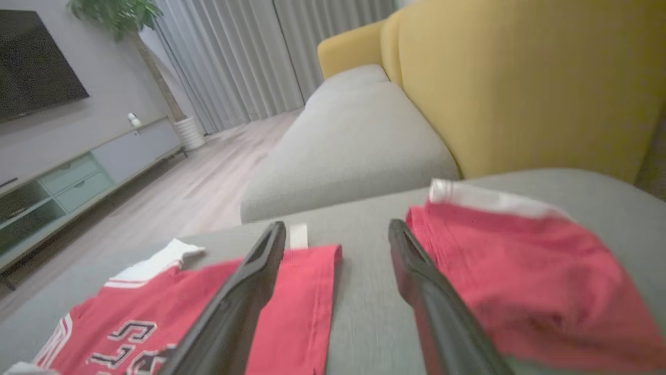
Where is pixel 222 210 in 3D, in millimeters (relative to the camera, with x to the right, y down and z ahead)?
(-643, 11, 1490)

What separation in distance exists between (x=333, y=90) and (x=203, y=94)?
9.528 feet

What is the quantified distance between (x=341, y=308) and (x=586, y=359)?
0.601 ft

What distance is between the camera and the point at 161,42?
331.1 centimetres

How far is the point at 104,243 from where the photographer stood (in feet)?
5.205

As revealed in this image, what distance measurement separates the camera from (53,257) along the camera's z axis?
5.456 feet

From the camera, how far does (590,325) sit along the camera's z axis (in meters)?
0.149

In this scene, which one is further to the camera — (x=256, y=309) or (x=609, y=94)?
(x=609, y=94)

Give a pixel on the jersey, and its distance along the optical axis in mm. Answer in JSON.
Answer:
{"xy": [306, 292], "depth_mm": 257}

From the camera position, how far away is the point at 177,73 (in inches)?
138.21

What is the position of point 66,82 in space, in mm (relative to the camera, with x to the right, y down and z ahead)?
(-2271, -1076, 2059)

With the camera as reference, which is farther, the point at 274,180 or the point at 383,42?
the point at 383,42

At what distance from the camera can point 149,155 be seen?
2508 millimetres

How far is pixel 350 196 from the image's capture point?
23.59 inches

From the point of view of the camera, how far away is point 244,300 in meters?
0.074

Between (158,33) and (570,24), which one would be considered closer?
(570,24)

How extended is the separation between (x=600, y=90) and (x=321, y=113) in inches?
35.63

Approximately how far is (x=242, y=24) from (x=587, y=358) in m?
4.100
